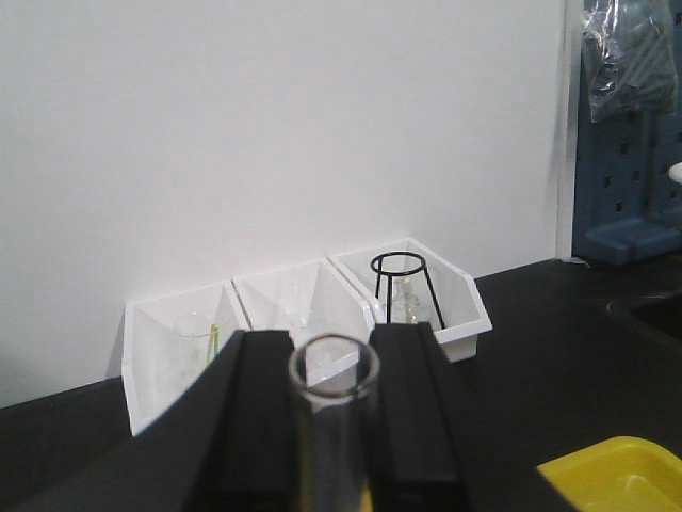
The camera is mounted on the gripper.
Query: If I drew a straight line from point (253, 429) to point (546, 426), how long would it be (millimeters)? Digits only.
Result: 617
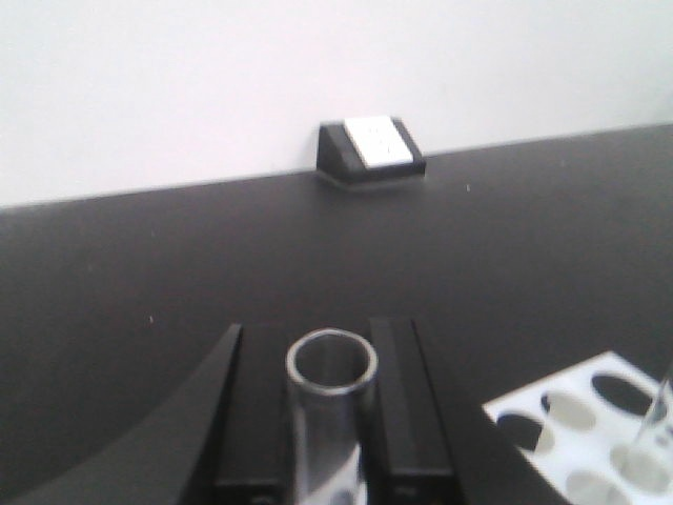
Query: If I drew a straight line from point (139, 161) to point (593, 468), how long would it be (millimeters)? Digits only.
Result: 584
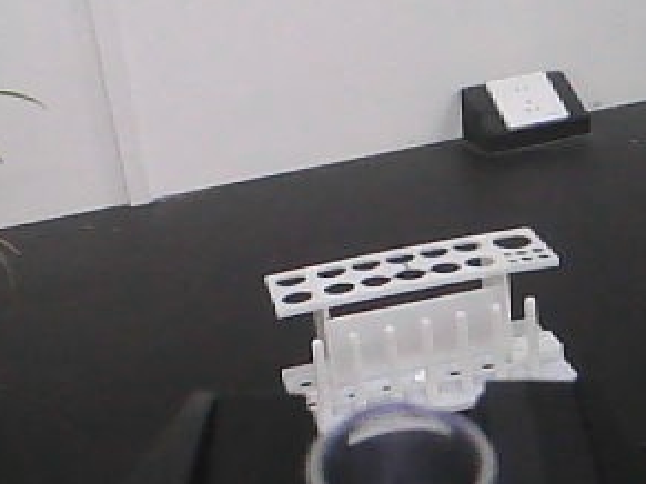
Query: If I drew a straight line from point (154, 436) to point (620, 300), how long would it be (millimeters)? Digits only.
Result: 412
